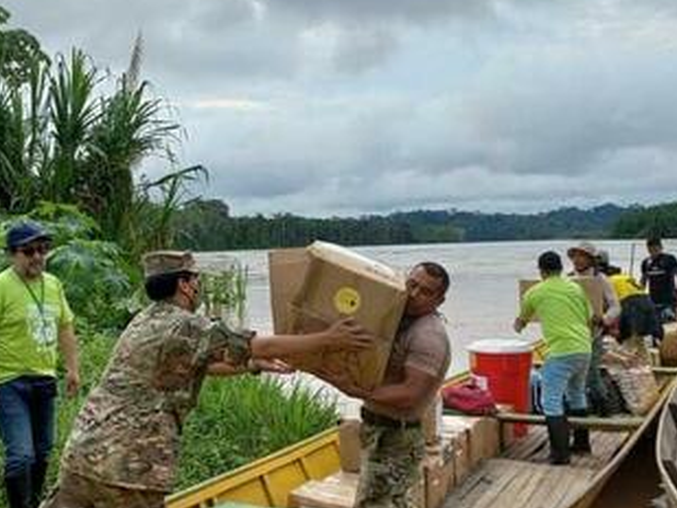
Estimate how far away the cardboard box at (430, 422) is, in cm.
551.2
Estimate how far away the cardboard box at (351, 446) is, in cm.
519.1
